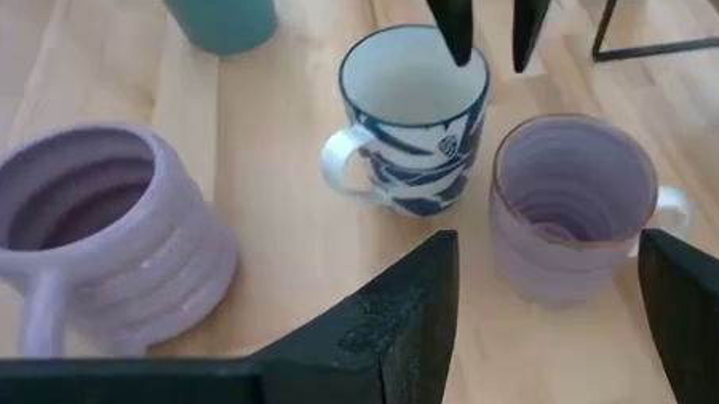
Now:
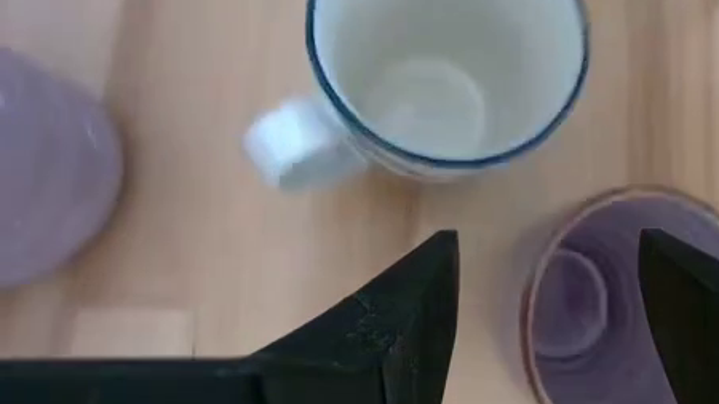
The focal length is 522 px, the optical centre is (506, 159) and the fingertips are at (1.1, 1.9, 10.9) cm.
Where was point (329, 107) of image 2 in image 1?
[363, 129]
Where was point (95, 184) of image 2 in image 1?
[218, 262]
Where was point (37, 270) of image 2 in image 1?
[184, 327]
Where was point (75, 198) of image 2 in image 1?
[208, 272]
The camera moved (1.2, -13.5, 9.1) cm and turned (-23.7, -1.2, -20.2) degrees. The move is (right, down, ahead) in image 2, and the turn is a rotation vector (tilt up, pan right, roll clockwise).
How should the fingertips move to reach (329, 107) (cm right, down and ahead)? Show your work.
In image 1: (363, 129)
Lens distortion: small
Without the rotation = (363, 129) rotated by (23.7, 1.2, 20.2) degrees = (419, -157)
Parallax in y = -157 - 107 = -264 px
Pixels from centre = -157 - 159 = -316 px
Depth = (focal length * move down - pixels from centre * move ahead) / parallax = (522 * (-13.5) - (-316) * 9.1) / (-264) = (-7047 - (-2875.6)) / (-264) = -4171.4 / (-264) = 15.8 cm
Right of the camera = (x - centre x) * depth / focal length = (329 - 506) * 15.8 / 522 = -5.4 cm
Down from the camera = (y - centre y) * depth / focal length = (107 - 159) * 15.8 / 522 = -1.6 cm
From the fingertips = (right, down, depth) - fingertips = (-5.4, -1.6, 15.8) - (1.1, 1.9, 10.9) = (-6.5, -3.5, 4.9) cm
Would closing now pinch that exact spot? no
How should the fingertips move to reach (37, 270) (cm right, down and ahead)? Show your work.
In image 1: (184, 327)
Lens distortion: small
Without the rotation = (184, 327) rotated by (23.7, 1.2, 20.2) degrees = (199, -8)
Parallax in y = -8 - 270 = -278 px
Pixels from centre = -8 - 159 = -167 px
Depth = (focal length * move down - pixels from centre * move ahead) / parallax = (522 * (-13.5) - (-167) * 9.1) / (-278) = (-7047 - (-1519.7)) / (-278) = -5527.3 / (-278) = 19.9 cm
Right of the camera ≈ -18.1 cm
Down from the camera ≈ 4.3 cm
From the fingertips = (right, down, depth) - fingertips = (-18.1, 4.3, 19.9) - (1.1, 1.9, 10.9) = (-19.2, 2.4, 9.0) cm
Would closing now pinch that exact spot? no
